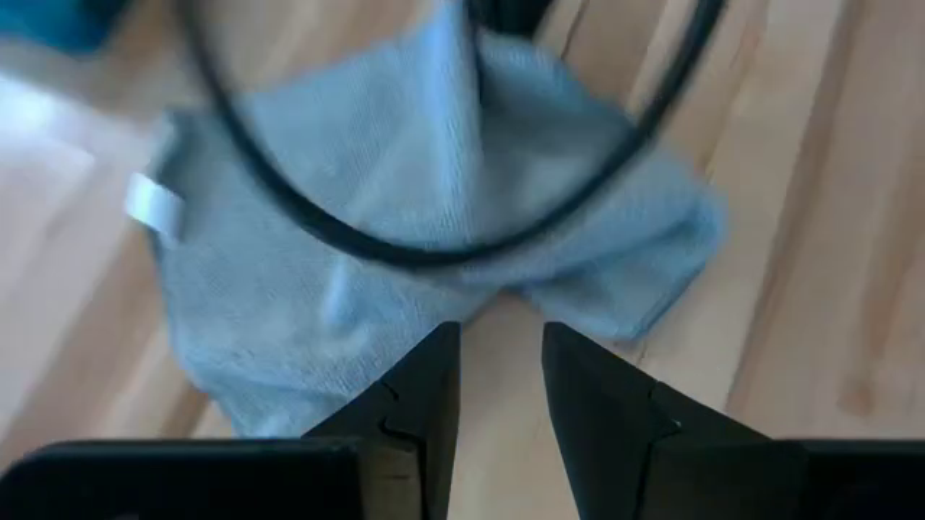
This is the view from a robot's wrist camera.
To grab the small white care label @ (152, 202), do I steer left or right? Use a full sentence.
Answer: The lateral correction needed for the small white care label @ (152, 202) is to the left.
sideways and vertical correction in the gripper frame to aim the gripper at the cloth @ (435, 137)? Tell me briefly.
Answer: You'd move 2.5 cm to the left and 3.5 cm up.
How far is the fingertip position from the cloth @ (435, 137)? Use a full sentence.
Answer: Right now, the cloth @ (435, 137) is 14.7 cm from the gripper tips.
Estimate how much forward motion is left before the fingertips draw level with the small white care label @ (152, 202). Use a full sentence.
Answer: The axial distance from the jaws to the small white care label @ (152, 202) is 14.2 cm.
